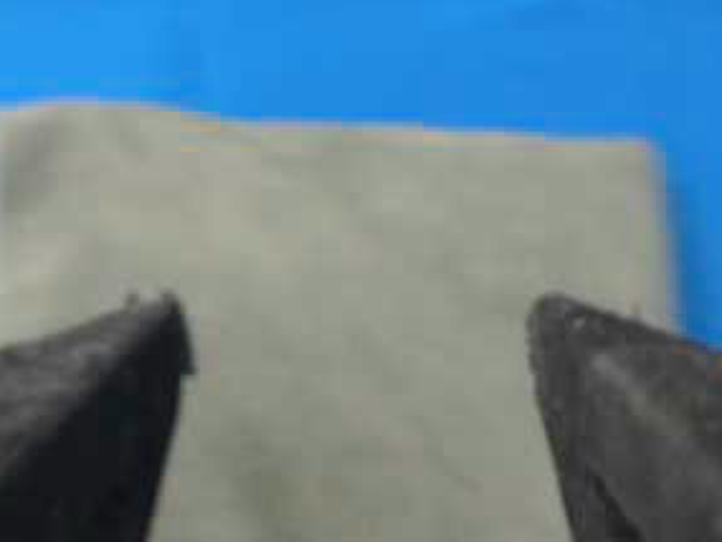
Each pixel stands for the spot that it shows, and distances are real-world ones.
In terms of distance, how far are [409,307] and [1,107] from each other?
146 mm

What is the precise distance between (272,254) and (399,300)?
4.2 centimetres

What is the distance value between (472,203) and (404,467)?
95mm

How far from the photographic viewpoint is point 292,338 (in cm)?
48.6

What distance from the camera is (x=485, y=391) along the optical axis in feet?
1.563

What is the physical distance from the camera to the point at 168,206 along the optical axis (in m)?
0.511

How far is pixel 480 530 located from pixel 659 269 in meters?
0.109

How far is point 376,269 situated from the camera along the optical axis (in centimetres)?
50.0

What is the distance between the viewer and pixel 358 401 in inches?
18.66

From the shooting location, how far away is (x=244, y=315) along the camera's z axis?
48.9 cm

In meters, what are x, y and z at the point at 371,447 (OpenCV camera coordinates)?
(0.003, 0.050, 0.466)

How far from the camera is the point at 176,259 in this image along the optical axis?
1.642ft

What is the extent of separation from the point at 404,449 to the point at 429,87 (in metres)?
0.153

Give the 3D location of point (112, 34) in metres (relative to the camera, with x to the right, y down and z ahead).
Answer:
(-0.086, -0.082, 0.571)

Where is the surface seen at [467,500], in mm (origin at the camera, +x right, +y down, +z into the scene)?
(29, 63, 456)

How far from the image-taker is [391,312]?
491 millimetres

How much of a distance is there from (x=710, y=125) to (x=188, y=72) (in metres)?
0.180

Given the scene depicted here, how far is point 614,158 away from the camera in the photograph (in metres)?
0.528
